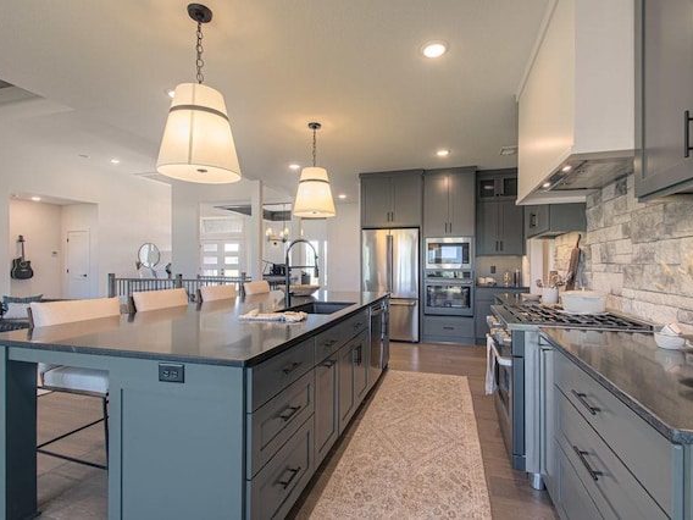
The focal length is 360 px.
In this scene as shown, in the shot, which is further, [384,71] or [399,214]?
[399,214]

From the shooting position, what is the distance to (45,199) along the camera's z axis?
696 centimetres

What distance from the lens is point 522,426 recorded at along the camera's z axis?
1.95m

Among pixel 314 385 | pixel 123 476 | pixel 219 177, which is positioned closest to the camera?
pixel 123 476

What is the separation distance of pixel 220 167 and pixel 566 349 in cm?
195

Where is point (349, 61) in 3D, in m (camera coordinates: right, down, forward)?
(0.03, -1.44, 2.58)

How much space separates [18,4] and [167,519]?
2792 millimetres

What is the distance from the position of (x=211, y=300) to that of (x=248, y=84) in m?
1.88

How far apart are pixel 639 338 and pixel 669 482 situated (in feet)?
3.30

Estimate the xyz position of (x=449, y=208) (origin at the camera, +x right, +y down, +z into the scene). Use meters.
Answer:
(1.60, -0.80, 5.41)

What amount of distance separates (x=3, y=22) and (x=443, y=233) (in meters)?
4.88

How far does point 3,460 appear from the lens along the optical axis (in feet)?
5.36

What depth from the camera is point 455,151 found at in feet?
15.1

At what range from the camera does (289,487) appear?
159cm

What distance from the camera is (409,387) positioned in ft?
11.4

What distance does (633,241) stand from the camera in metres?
2.04

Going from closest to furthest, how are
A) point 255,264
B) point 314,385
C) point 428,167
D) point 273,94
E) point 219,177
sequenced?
point 314,385 < point 219,177 < point 273,94 < point 428,167 < point 255,264

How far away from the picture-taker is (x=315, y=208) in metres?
3.33

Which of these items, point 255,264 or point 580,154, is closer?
point 580,154

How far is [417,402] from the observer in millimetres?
3101

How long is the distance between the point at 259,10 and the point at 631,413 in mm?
2544

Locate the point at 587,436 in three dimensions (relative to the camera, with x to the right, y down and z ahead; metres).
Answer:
(0.87, 0.64, 1.24)
